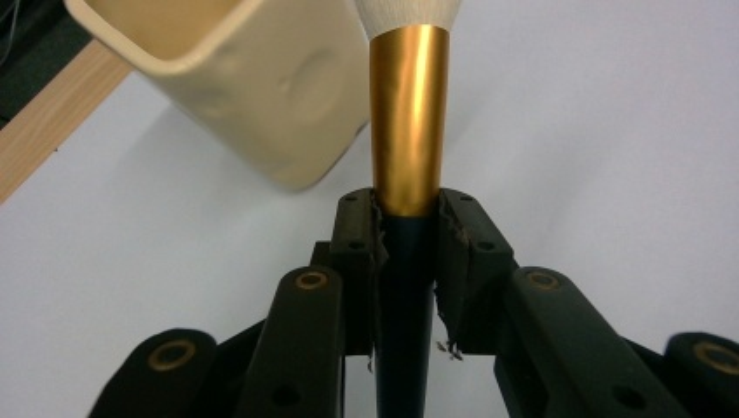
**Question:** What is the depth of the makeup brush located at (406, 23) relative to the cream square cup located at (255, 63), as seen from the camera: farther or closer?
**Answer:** Closer

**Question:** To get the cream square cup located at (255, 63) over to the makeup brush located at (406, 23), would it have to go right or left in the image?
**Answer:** Right

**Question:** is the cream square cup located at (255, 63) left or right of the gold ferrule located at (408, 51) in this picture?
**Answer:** Left

